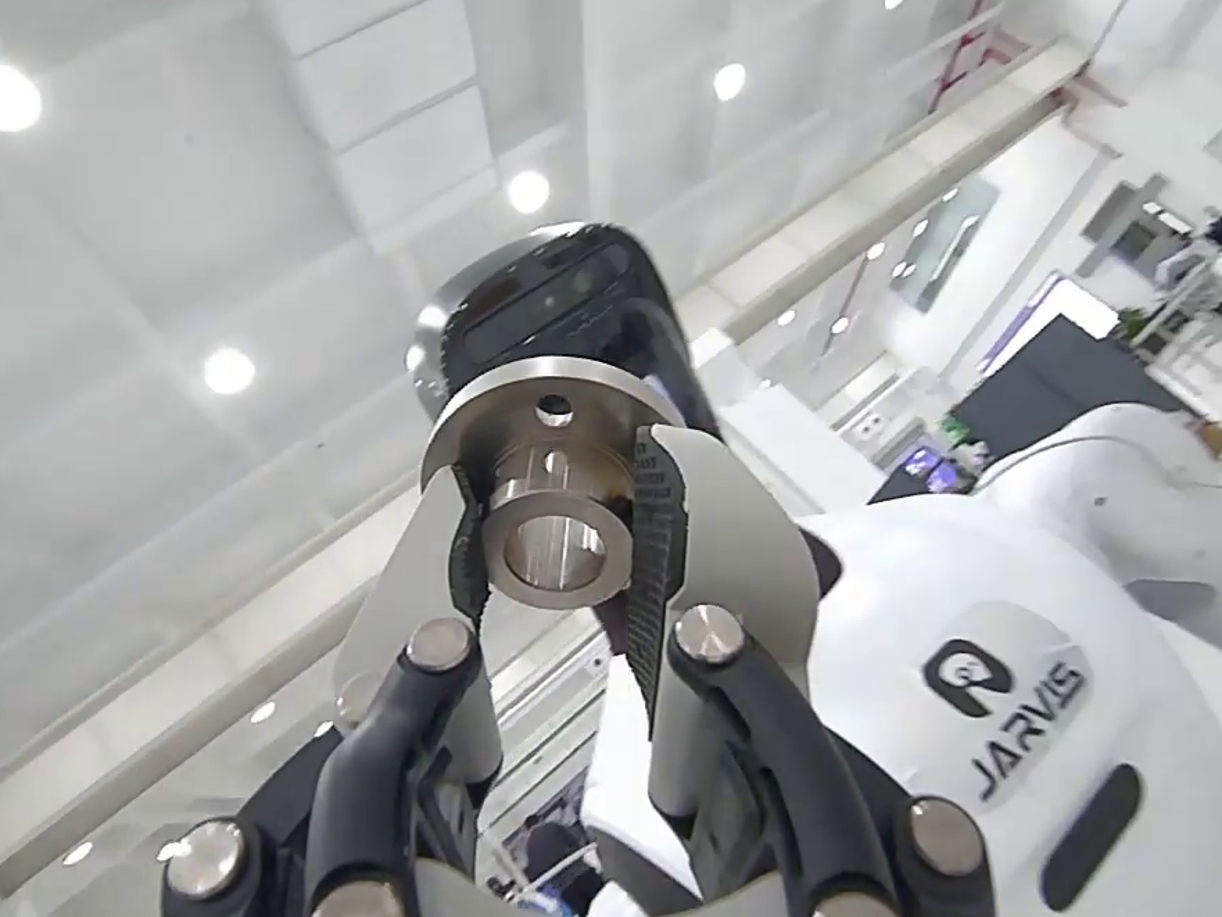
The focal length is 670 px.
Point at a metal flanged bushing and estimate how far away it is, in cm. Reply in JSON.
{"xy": [543, 434], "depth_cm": 13.3}
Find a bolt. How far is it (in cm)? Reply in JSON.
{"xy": [709, 633], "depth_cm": 8.8}
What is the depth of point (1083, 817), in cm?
25.1
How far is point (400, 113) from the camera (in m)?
2.870
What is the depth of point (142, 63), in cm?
218.4
